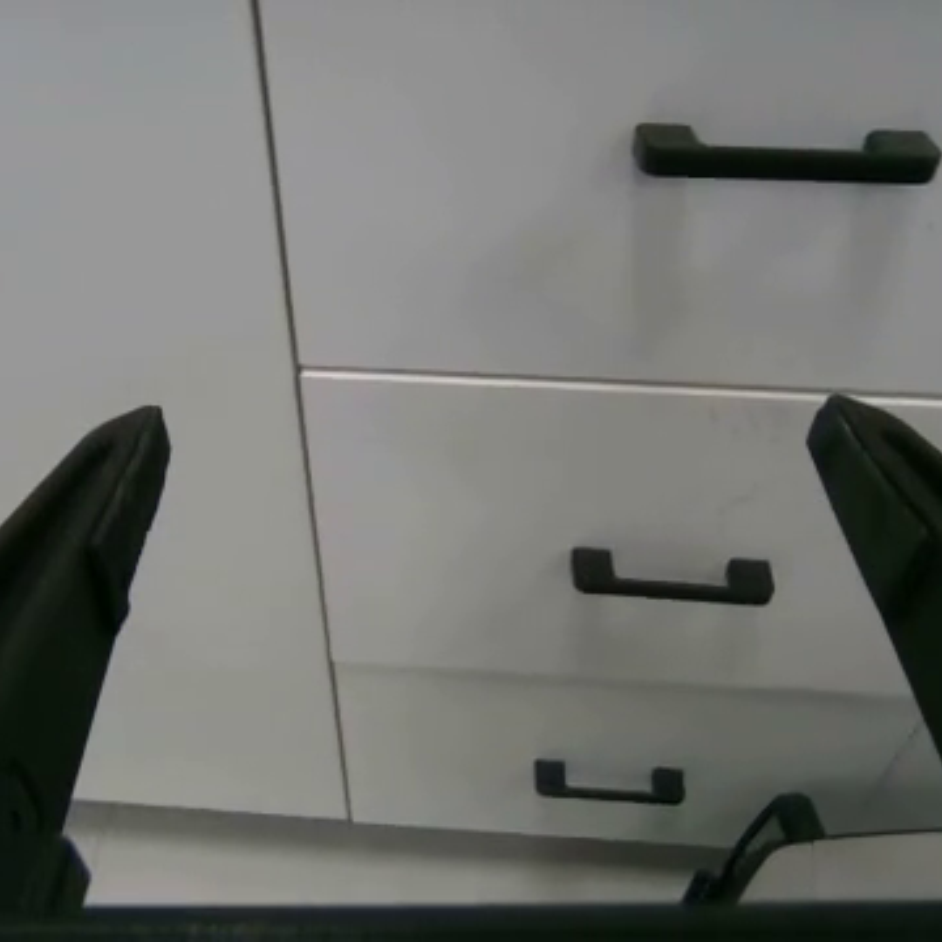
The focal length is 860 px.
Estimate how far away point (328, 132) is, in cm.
31.5
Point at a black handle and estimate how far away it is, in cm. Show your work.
Position in the image: (898, 155)
Edges: (634, 150), (940, 159)
Span in pixels = √((940 - 634)² + (159 - 150)²) = 306 px
Real span ≈ 10.5 cm
Depth = focal length × real span / span in pixels = 860 × 10.5 / 306 = 29.5 cm
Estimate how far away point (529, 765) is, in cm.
59.0
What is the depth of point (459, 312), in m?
0.362
